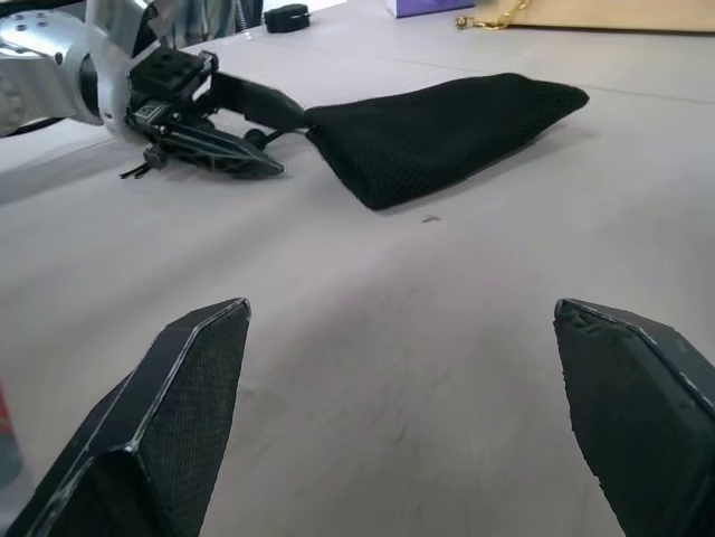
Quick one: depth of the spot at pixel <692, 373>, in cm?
6.3
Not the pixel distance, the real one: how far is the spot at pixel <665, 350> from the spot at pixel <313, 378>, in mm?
99
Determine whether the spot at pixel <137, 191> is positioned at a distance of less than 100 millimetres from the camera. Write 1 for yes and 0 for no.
0
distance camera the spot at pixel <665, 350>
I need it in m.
0.067
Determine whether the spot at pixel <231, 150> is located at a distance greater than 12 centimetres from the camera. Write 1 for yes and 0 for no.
1
